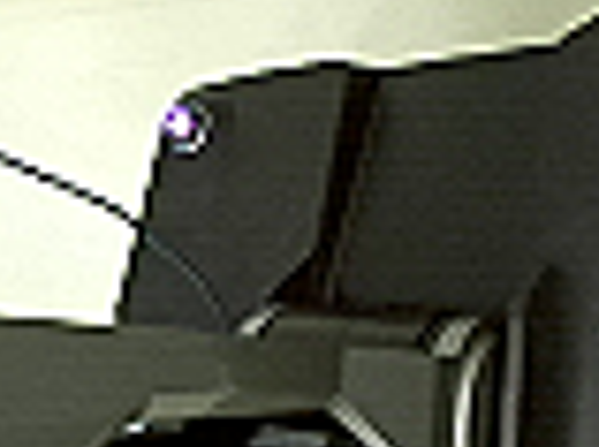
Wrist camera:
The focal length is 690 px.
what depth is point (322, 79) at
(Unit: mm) 624 millimetres.
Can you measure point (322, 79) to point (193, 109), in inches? 5.5 inches.
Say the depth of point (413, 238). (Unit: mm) 555 millimetres.
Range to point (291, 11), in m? 1.014 metres.
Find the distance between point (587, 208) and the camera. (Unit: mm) 433 millimetres.
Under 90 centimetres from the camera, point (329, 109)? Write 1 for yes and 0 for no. 1
